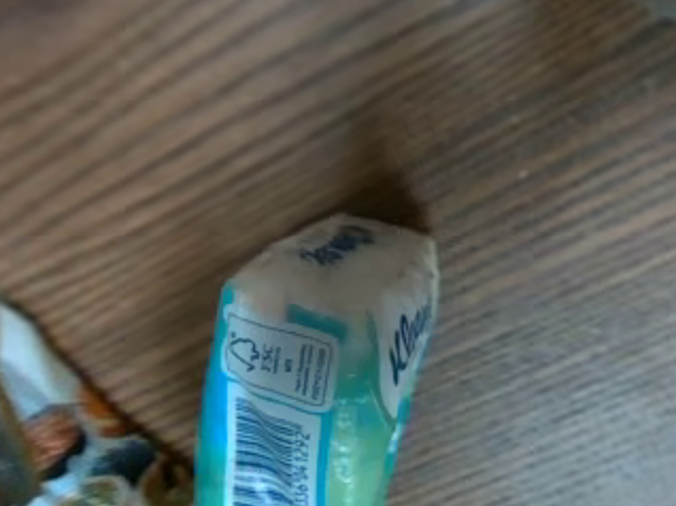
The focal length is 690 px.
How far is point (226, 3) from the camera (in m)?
0.129
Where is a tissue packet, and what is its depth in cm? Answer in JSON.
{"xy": [328, 302], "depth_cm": 10.1}
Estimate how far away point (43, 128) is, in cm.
14.2
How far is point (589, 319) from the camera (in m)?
0.148
